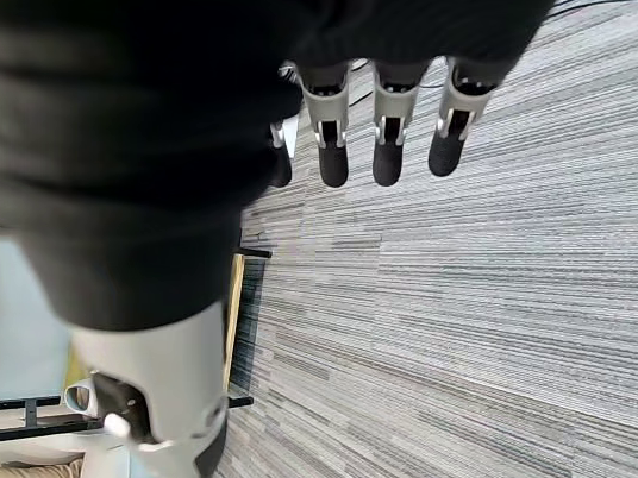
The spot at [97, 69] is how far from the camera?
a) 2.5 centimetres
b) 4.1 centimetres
b) 4.1 centimetres
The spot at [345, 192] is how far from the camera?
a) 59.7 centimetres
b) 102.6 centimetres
b) 102.6 centimetres
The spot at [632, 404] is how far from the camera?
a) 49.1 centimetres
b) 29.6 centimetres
a) 49.1 centimetres
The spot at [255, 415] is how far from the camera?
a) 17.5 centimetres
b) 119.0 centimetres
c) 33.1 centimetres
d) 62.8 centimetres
b) 119.0 centimetres
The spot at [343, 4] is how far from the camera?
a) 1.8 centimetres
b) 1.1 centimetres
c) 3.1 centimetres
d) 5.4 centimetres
d) 5.4 centimetres
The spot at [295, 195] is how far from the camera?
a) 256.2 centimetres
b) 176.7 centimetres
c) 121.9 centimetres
c) 121.9 centimetres
